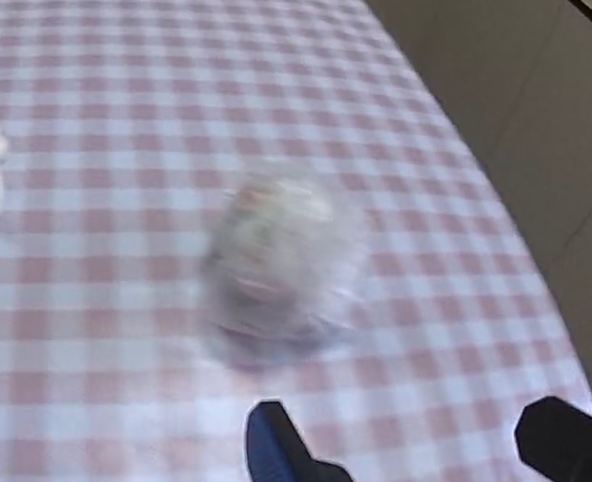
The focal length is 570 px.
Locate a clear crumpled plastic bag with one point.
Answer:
(278, 265)

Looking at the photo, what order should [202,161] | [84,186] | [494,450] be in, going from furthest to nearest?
[202,161] → [84,186] → [494,450]

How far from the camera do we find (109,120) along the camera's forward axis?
307mm

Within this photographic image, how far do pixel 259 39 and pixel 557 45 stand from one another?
1.35 meters

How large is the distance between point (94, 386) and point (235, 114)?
0.648 ft

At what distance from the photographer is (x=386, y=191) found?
332mm

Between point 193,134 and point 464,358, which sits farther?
point 193,134

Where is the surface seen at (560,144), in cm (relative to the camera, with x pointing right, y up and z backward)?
(78.0, 26.9, -147.6)

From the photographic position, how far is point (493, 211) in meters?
0.36

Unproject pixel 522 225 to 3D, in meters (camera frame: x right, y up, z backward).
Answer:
(0.717, 0.053, -1.655)

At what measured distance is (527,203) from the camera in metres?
1.63

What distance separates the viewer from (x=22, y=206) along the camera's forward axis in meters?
0.25

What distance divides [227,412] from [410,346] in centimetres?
9.7

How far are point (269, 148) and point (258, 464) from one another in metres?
0.24

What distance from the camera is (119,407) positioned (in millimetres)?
200

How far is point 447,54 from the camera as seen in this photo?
1906 mm

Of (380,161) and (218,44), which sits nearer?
(380,161)

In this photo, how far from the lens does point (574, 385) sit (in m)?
0.28
